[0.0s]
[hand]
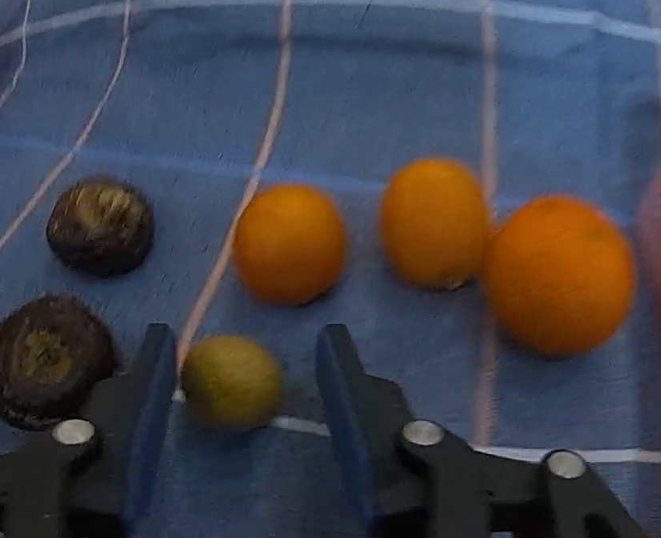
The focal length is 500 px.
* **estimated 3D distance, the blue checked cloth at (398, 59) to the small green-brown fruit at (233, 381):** 14.9 centimetres
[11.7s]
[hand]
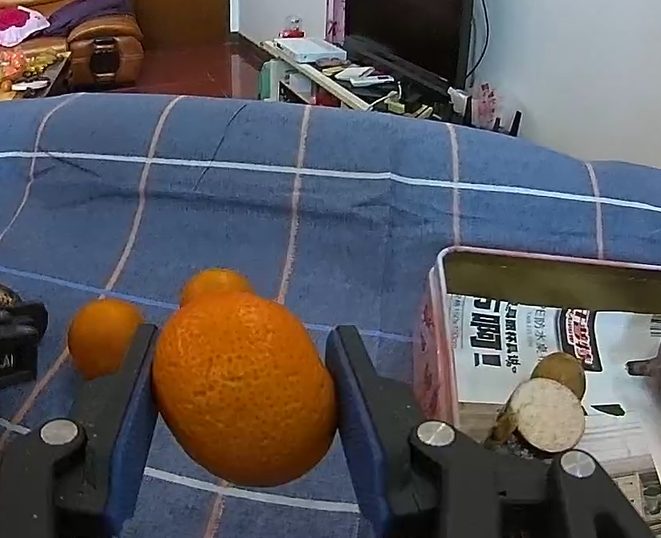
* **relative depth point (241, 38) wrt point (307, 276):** 354.9 centimetres
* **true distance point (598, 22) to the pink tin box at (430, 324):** 124.4 centimetres
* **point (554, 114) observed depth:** 125.5 centimetres
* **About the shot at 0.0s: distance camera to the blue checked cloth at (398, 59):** 19.4 centimetres
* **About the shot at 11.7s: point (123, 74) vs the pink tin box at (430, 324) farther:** point (123, 74)
